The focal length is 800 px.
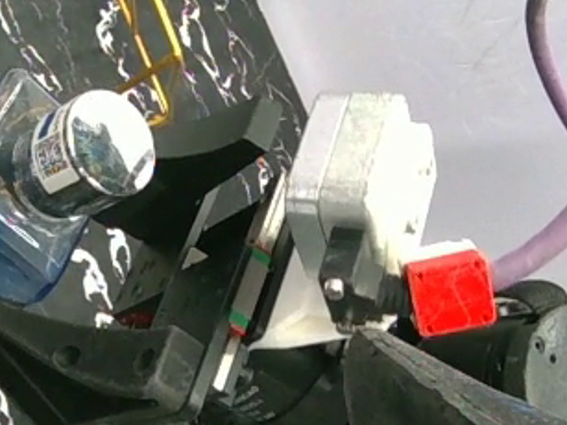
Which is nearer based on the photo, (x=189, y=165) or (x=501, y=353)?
(x=501, y=353)

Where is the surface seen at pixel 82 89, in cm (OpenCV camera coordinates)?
(-16.8, -10.3, 65.1)

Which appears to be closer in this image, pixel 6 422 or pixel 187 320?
pixel 187 320

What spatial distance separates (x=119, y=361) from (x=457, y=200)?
69.5 cm

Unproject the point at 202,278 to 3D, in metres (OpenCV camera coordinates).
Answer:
(-0.028, 0.022, 0.268)

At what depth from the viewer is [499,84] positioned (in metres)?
0.827

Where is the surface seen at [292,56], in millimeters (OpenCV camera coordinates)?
(6, -171, 904)

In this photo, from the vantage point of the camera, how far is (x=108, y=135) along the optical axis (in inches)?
9.29

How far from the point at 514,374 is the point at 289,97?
2.199 feet

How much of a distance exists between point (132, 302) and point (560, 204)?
2.026ft

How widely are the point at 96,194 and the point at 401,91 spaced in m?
0.674

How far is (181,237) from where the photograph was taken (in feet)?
0.993

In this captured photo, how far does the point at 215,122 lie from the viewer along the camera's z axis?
0.283m

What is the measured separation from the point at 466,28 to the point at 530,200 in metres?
0.180

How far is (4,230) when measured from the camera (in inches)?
9.62

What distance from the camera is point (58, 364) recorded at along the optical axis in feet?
0.796

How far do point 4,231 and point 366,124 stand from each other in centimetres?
11.6

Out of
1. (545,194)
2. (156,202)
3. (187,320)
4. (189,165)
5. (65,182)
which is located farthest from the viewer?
(545,194)

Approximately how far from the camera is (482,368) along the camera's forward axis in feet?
0.808

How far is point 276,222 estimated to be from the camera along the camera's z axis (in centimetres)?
26.8

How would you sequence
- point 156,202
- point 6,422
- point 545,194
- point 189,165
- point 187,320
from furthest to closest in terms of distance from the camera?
point 545,194 → point 6,422 → point 156,202 → point 189,165 → point 187,320

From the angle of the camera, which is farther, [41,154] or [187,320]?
[187,320]

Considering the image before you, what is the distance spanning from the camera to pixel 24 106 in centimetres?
25.8
